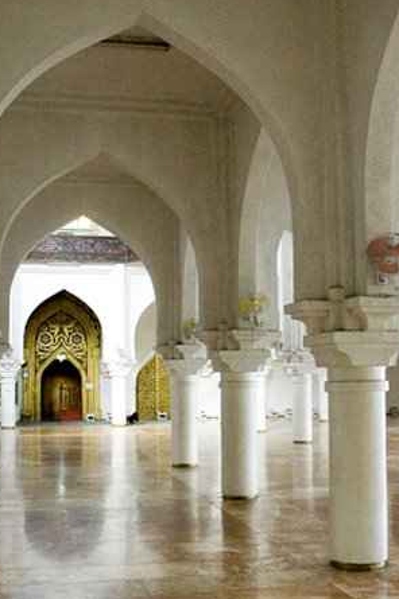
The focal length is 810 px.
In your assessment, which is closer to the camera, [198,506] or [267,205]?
[198,506]

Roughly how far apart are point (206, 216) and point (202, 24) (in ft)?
13.9

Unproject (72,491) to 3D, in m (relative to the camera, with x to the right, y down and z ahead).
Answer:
(-1.82, 2.76, 11.59)

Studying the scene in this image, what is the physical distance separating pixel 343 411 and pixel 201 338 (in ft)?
13.9

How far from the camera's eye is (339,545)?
6.80 metres

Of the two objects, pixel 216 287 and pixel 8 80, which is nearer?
pixel 8 80

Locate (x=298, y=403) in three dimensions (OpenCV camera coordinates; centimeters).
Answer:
(241, 252, 1963)

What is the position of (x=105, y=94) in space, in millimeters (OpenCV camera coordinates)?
(-1227, -2685, 10619)

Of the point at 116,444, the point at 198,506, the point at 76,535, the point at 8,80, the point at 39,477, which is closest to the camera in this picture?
the point at 8,80

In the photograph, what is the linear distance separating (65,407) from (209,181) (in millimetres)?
20825

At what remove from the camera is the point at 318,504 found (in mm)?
10270

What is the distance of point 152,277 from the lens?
1494 cm

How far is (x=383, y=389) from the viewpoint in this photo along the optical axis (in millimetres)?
6919

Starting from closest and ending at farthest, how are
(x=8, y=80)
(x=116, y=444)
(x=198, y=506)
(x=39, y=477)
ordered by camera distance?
1. (x=8, y=80)
2. (x=198, y=506)
3. (x=39, y=477)
4. (x=116, y=444)

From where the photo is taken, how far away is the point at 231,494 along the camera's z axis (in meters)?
10.6

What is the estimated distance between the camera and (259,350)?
412 inches

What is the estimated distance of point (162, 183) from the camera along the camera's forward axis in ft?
36.7

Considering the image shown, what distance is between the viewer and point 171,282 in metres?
15.0

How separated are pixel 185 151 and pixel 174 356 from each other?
4694mm

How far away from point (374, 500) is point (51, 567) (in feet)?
9.26

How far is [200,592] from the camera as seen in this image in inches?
243

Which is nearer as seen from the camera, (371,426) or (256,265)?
(371,426)

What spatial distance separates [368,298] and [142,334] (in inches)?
942
